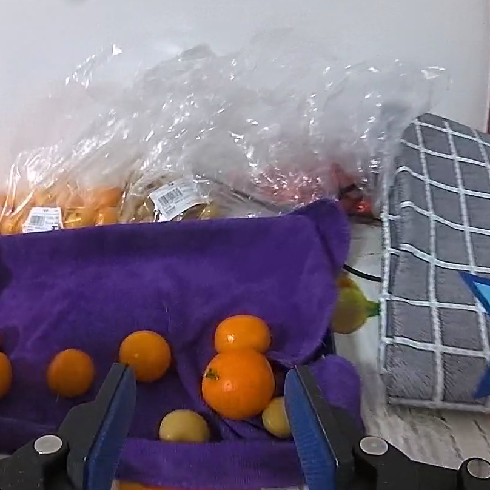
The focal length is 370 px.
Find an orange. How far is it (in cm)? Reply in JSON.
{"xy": [236, 381], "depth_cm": 19.8}
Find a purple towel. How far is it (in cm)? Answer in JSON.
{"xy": [78, 288], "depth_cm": 33.0}
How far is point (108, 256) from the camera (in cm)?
34.7
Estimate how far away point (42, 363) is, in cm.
26.7
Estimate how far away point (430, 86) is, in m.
0.297
